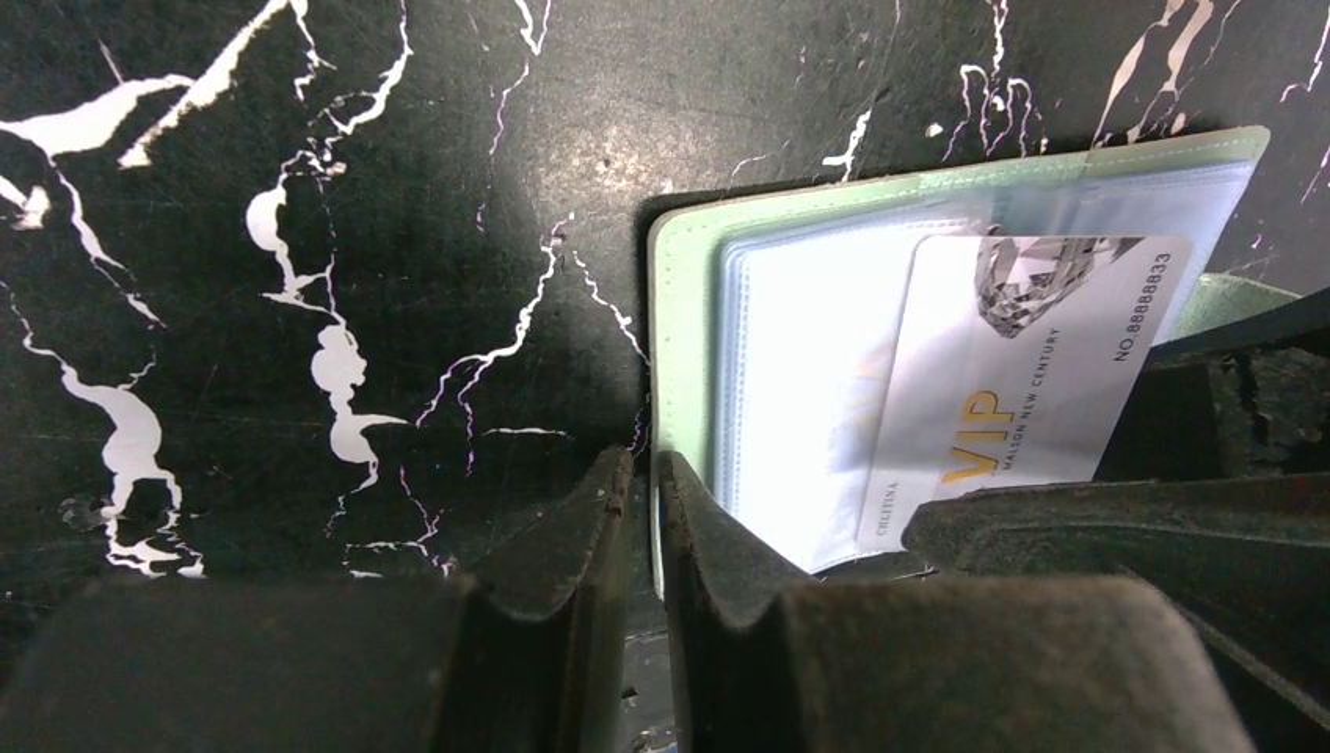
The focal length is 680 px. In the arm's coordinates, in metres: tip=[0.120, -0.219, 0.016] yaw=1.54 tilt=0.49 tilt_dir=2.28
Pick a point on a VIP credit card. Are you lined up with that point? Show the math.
VIP credit card: pixel (1032, 320)
Spot straight below the gripper: (638, 458)
Offset right in the image ≈ 0.080 m
Offset up in the image ≈ 0.031 m
Image right, in the arm's axes = (cos(yaw), sin(yaw)) = (cos(1.54), sin(1.54)) = (0.031, 1.000)
Image up, in the arm's axes = (-sin(yaw), cos(yaw)) = (-1.000, 0.031)
Move = offset right × image right + offset up × image up = 0.080 × (0.031, 1.000) + 0.031 × (-1.000, 0.031) = (-0.029, 0.081) m
Target = tip + move = (0.120, -0.219) + (-0.029, 0.081) = (0.091, -0.138) m
Length of the move = √((-0.029)² + 0.081²) = 0.086 m
Lined up (within 0.02 m)? 0.086 ≥ 0.02, so no
